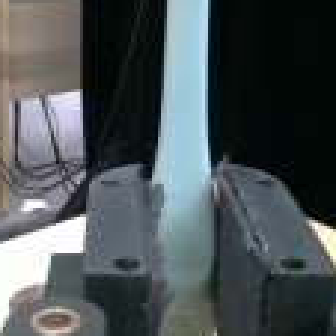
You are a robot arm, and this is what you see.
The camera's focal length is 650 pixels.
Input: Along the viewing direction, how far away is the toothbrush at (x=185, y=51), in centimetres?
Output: 10.0 cm.
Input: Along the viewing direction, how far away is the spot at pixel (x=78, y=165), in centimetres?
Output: 191.6 cm.
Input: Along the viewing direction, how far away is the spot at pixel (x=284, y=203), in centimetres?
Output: 9.5 cm.
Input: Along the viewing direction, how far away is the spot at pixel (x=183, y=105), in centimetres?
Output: 10.1 cm.
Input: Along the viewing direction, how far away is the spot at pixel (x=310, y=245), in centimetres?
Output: 8.4 cm.
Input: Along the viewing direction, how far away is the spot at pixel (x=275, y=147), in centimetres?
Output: 125.6 cm.
